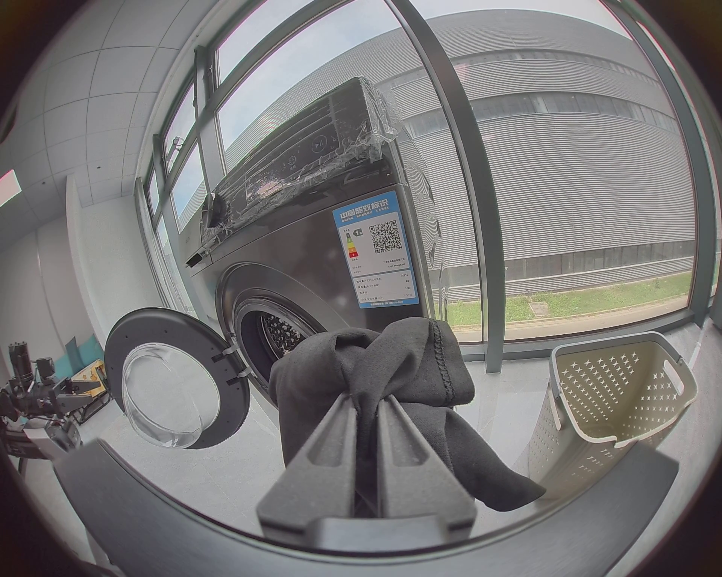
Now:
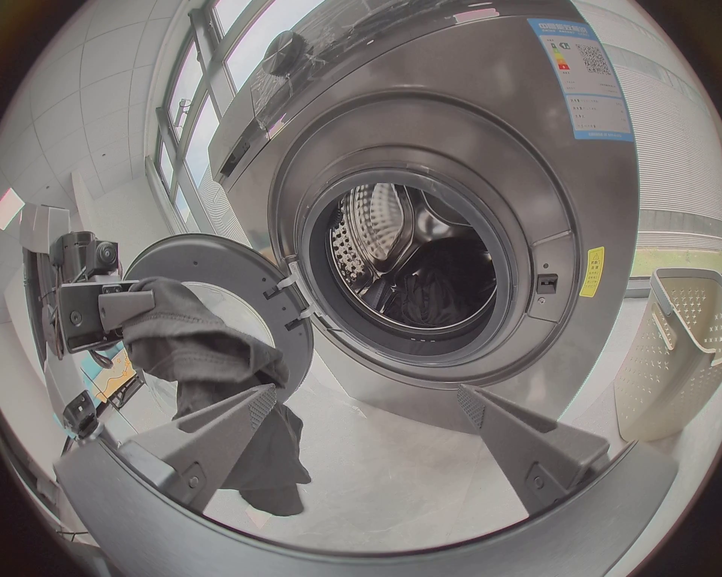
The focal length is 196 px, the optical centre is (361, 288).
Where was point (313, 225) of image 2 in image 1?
[241, 321]
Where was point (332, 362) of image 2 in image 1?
[269, 413]
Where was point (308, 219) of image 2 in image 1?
[238, 318]
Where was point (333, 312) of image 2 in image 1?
[261, 376]
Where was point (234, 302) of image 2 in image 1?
[191, 362]
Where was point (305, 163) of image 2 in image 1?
[233, 286]
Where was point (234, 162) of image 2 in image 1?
[194, 262]
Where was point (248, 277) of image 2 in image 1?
[201, 346]
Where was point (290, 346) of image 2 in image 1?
[231, 396]
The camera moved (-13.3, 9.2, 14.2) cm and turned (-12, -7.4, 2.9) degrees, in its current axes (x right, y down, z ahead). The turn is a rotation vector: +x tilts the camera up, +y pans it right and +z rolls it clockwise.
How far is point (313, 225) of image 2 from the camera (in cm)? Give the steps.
In image 1: (241, 321)
Lens distortion: too large to triangulate
Depth by eye ≈ 27.0 cm
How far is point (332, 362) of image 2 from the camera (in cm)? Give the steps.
In image 1: (269, 413)
Lens distortion: too large to triangulate
Depth by eye ≈ 50.8 cm
